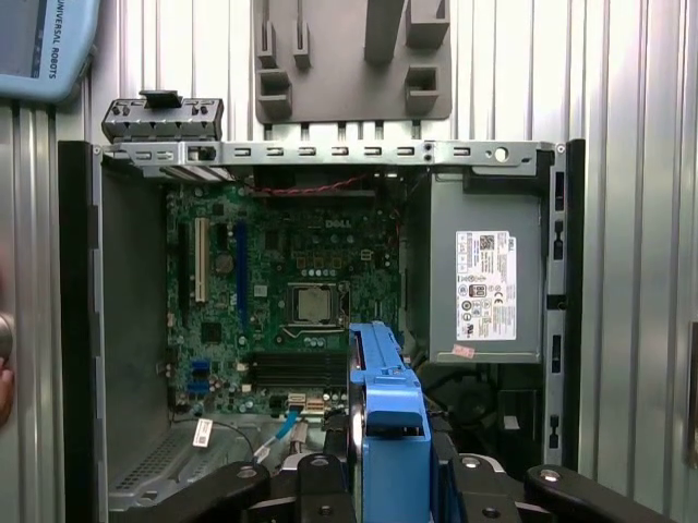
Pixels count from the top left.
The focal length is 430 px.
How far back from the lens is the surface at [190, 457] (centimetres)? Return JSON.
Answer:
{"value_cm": 39.4}
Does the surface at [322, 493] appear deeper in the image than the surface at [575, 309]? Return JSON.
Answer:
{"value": false}
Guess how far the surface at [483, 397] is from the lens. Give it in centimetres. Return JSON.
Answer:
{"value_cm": 45.6}
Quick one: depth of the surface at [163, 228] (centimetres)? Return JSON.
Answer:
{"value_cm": 44.7}
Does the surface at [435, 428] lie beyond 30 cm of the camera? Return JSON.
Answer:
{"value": false}
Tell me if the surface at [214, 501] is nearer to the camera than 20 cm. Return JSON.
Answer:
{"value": true}
